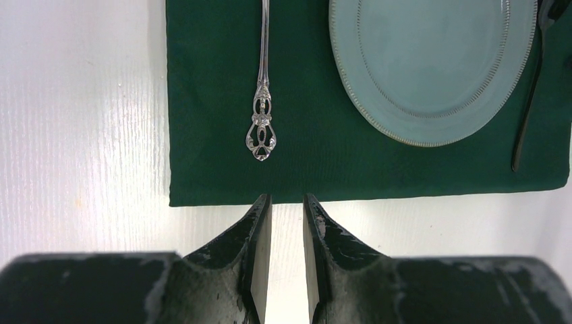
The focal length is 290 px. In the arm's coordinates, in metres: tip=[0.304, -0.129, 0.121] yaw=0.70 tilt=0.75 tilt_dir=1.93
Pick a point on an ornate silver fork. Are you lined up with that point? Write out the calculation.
Ornate silver fork: pixel (261, 150)
Spot straight below the gripper: (251, 164)
Error right in the image ≈ 0.009 m
Error up in the image ≈ 0.012 m
Image right, in the arm's axes = (cos(yaw), sin(yaw)) = (cos(0.70), sin(0.70)) = (0.765, 0.644)
Image up, in the arm's axes = (-sin(yaw), cos(yaw)) = (-0.644, 0.765)
Move = error right * image right + error up * image up = 0.009 * (0.765, 0.644) + 0.012 * (-0.644, 0.765) = (-0.001, 0.015) m
Target = tip + move = (0.304, -0.129) + (-0.001, 0.015) = (0.303, -0.114) m
Length of the move = sqrt((-0.001)^2 + 0.015^2) = 0.015 m
Lined up (within 0.02 m)? 0.015 < 0.02, so yes
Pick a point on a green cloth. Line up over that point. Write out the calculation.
Green cloth: pixel (336, 160)
Spot straight below the gripper: (251, 164)
Error right in the image ≈ 0.080 m
Error up in the image ≈ -0.001 m
Image right, in the arm's axes = (cos(yaw), sin(yaw)) = (cos(0.70), sin(0.70)) = (0.765, 0.644)
Image up, in the arm's axes = (-sin(yaw), cos(yaw)) = (-0.644, 0.765)
Move = error right * image right + error up * image up = 0.080 * (0.765, 0.644) + (-0.001) * (-0.644, 0.765) = (0.062, 0.051) m
Target = tip + move = (0.304, -0.129) + (0.062, 0.051) = (0.366, -0.078) m
Length of the move = sqrt(0.062^2 + 0.051^2) = 0.080 m
Lined up to begin with (within 0.02 m)? 0.080 >= 0.02, so no
